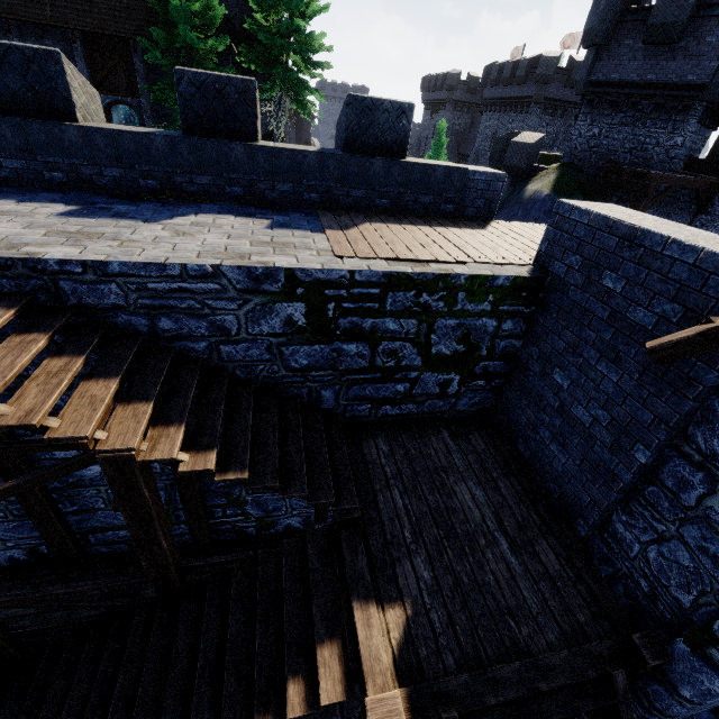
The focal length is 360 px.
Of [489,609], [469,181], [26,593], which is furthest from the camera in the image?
[469,181]

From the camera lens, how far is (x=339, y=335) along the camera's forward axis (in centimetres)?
528

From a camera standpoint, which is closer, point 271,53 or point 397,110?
point 397,110

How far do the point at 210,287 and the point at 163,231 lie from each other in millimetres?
1529

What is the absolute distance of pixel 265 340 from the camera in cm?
509

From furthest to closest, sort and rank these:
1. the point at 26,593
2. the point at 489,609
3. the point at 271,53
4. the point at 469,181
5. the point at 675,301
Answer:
the point at 271,53 → the point at 469,181 → the point at 26,593 → the point at 489,609 → the point at 675,301

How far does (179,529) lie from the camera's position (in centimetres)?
711

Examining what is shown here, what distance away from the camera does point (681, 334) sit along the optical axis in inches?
116

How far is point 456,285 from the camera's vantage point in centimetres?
519

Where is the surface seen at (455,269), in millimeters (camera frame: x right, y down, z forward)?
(1408, -1326, 5270)

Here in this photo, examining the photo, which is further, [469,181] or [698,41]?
[698,41]

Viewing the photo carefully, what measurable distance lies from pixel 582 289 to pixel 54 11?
29892mm

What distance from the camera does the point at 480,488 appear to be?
556 centimetres

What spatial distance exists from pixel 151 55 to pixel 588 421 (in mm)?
24728

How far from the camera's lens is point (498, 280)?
5273mm

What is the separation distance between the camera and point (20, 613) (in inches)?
243

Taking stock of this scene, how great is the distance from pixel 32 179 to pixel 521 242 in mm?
8970

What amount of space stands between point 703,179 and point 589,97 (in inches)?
261

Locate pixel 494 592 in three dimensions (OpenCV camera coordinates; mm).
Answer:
(1625, 2799, 4316)

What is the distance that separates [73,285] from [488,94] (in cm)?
4729

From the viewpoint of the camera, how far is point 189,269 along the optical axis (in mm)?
4328

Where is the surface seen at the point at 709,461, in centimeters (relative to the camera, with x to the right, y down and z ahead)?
(347, 101, 357)

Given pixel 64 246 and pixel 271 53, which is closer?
pixel 64 246
